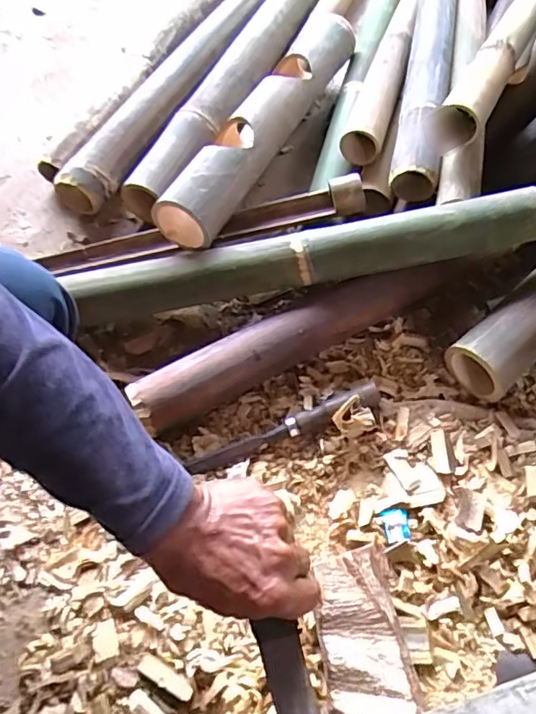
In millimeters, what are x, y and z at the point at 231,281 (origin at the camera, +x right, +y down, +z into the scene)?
(-39, -87, 614)

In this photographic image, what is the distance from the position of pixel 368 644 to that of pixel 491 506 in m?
0.179

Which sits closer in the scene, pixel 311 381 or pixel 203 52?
pixel 311 381

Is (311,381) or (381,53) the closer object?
(311,381)

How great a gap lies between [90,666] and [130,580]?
73 millimetres

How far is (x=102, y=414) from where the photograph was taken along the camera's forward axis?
0.376m

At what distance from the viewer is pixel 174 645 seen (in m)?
0.520

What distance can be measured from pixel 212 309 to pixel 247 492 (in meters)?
0.321

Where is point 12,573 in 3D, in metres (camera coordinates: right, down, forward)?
(-0.243, 0.206, 0.569)

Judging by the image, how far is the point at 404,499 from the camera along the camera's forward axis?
55.6cm

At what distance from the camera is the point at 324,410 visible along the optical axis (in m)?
0.590

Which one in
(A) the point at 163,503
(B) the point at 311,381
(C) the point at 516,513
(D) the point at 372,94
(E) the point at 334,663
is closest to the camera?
(A) the point at 163,503

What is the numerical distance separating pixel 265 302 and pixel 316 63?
398 millimetres

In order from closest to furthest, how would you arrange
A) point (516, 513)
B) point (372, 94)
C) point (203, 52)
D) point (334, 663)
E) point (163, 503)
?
point (163, 503) < point (334, 663) < point (516, 513) < point (372, 94) < point (203, 52)

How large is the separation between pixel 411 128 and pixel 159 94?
398mm

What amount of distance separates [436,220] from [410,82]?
0.295 meters

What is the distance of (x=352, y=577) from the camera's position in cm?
48.1

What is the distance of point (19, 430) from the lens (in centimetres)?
35.4

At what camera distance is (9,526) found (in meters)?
0.588

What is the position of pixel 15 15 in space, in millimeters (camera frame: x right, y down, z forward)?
(-478, -654, 1030)

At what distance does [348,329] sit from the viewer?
61.5 centimetres

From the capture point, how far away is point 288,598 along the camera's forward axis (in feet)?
1.286
